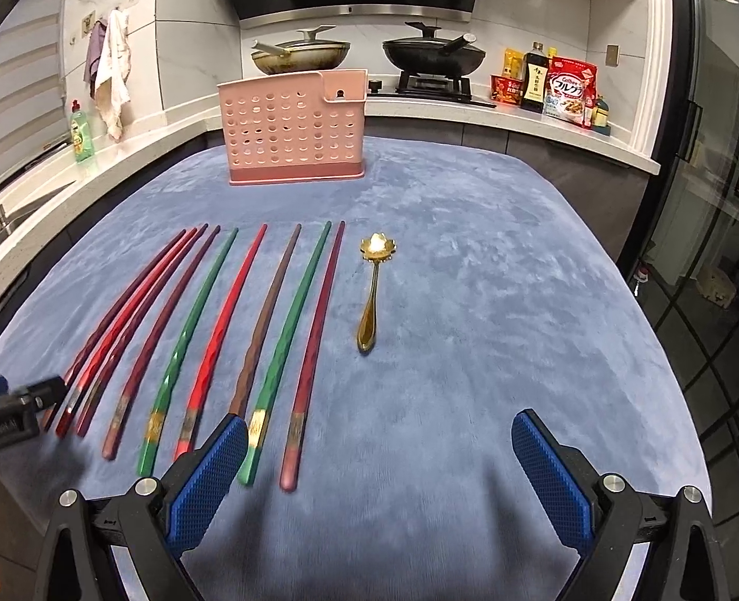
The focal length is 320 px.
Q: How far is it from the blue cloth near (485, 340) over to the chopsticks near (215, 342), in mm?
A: 172
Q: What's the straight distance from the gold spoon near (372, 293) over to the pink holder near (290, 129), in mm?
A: 259
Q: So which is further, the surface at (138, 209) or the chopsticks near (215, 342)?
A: surface at (138, 209)
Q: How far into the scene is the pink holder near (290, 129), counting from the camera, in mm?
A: 355
